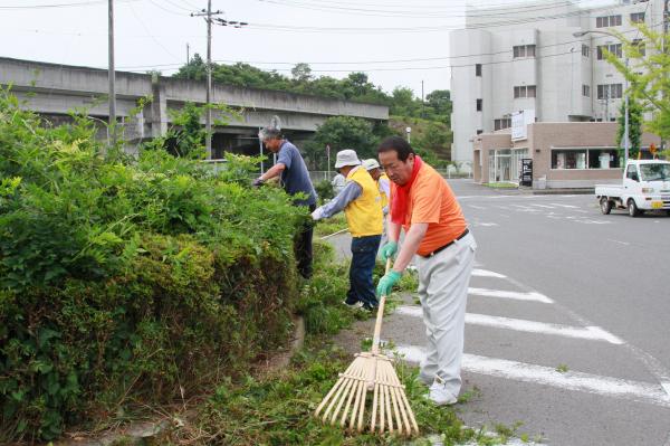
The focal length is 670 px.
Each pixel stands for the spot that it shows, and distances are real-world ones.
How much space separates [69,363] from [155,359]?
1.66 feet

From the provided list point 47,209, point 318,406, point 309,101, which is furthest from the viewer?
point 309,101

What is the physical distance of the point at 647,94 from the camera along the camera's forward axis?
29.4 metres

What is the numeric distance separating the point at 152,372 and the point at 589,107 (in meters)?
69.9

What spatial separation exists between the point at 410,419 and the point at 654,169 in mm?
22002

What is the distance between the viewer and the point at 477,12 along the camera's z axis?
69750mm

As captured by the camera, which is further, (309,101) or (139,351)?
(309,101)

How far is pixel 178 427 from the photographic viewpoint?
372cm

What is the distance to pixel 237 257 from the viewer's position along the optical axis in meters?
4.33

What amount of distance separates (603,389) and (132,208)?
12.1 ft

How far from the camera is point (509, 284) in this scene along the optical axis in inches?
387

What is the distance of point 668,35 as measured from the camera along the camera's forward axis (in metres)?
28.3

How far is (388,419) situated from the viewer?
4.00 metres

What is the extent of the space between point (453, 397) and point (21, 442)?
2.75m

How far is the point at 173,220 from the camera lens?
181 inches

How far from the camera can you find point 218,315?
4.04 m

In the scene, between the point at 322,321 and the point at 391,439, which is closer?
the point at 391,439

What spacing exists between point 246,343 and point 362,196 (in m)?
3.05

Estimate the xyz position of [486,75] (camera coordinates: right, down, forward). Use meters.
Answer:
(15.69, -15.28, 69.12)

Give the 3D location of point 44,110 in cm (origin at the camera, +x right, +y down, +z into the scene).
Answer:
(-1437, -557, 3294)

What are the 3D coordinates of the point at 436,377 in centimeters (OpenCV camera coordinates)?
(72, 109, 473)

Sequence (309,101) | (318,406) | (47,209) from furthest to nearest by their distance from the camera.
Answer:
(309,101)
(318,406)
(47,209)
